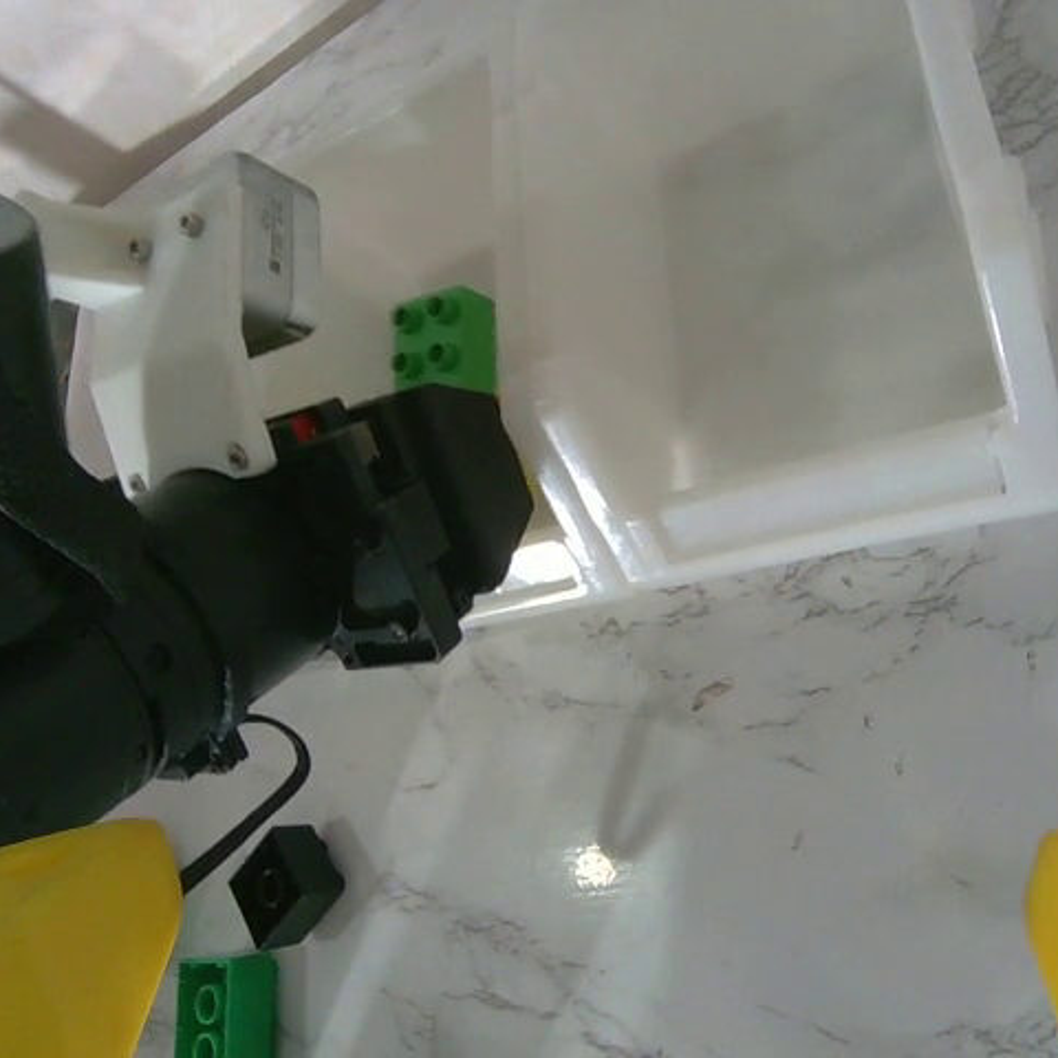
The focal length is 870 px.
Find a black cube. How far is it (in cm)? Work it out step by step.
Pixel: (285, 887)
Edge pixels: (249, 858), (321, 917)
Apparent size = sqrt((321 - 249)^2 + (917 - 858)^2) = 93 px
Actual size: about 3.5 cm
Distance = focal length * actual size / apparent size = 870 * 3.5 / 93 = 32.7 cm
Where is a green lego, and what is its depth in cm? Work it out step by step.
Pixel: (223, 992)
Edge pixels: (179, 1005), (274, 1005)
Apparent size = 274 - 179 = 95 px
Actual size: about 3.7 cm
Distance = focal length * actual size / apparent size = 870 * 3.7 / 95 = 33.9 cm
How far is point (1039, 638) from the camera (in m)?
0.225
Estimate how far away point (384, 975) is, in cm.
31.0
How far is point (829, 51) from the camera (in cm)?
29.5
